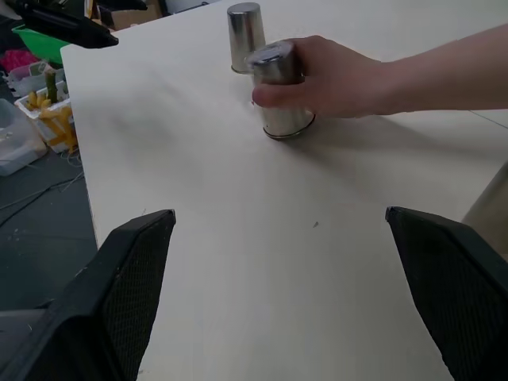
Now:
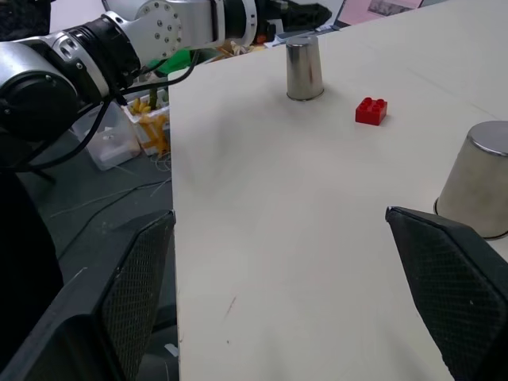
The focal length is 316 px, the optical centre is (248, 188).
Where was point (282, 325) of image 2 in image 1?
[190, 224]
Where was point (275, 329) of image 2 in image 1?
[184, 228]
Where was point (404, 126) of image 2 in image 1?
hidden
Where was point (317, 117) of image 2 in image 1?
[210, 70]
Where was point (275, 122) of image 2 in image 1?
[173, 79]
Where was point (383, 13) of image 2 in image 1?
out of view
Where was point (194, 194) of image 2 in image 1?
[100, 147]
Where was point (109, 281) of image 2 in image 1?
on the gripper
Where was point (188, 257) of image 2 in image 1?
[101, 195]
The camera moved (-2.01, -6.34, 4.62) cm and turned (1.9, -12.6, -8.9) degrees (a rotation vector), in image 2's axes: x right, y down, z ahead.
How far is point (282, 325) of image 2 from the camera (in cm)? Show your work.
Match in image 1: (190, 224)
Lens distortion: small
With the camera's turn undone = (190, 224) rotated by (-1.9, 12.6, 8.9) degrees = (254, 230)
Disparity in y = 230 - 325 = -95 px
Pixels from centre = 230 - 188 = 42 px
Depth = (focal length × move down - pixels from centre × move ahead) / disparity = (316 × (-6.34) - 42 × 4.62) / (-95) = (-2003.44 - 194.04) / (-95) = -2197.48 / (-95) = 23.1 cm
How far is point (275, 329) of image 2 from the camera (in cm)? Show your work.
Match in image 1: (184, 228)
Lens distortion: small
With the camera's turn undone = (184, 228) rotated by (-1.9, 12.6, 8.9) degrees = (248, 233)
Disparity in y = 233 - 329 = -96 px
Pixels from centre = 233 - 188 = 45 px
Depth = (focal length × move down - pixels from centre × move ahead) / disparity = (316 × (-6.34) - 45 × 4.62) / (-96) = (-2003.44 - 207.9) / (-96) = -2211.34 / (-96) = 23.0 cm
